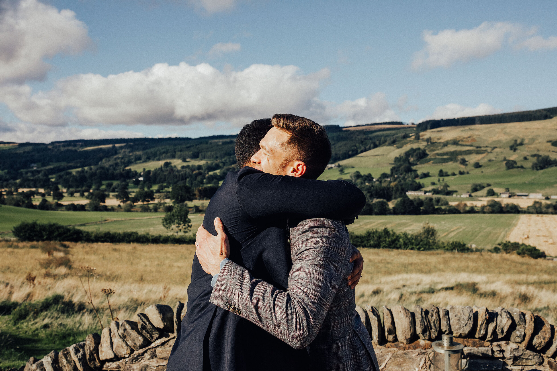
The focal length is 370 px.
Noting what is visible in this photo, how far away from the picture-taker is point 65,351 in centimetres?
381

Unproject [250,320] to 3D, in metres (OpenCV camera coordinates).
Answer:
(-0.11, 0.55, 1.52)

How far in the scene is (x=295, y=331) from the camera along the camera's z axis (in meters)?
1.46

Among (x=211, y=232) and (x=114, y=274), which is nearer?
(x=211, y=232)

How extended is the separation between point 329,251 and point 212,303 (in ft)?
1.92

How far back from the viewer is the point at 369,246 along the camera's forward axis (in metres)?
44.9

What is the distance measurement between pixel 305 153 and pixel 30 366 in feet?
12.3

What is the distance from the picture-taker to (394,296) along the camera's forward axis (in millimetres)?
11195

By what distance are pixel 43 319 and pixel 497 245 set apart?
169 feet

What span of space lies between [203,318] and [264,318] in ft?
1.14

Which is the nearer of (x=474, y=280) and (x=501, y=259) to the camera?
(x=474, y=280)

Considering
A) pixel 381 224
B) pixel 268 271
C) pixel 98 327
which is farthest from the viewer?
pixel 381 224

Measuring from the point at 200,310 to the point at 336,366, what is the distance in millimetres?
711

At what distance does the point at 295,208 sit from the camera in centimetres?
156

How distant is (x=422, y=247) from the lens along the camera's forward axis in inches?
1788

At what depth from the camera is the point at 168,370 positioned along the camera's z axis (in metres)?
1.70

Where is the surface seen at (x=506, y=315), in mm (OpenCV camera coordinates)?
(2523, 1435, 4102)

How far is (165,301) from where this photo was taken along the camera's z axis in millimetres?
9047

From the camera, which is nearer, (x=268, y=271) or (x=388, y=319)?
(x=268, y=271)

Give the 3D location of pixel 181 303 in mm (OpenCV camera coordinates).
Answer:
(-1116, 1351, 4250)

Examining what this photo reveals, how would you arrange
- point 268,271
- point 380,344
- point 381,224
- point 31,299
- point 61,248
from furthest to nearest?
point 381,224
point 61,248
point 31,299
point 380,344
point 268,271

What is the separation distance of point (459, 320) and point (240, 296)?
11.8 ft

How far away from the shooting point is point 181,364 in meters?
1.64
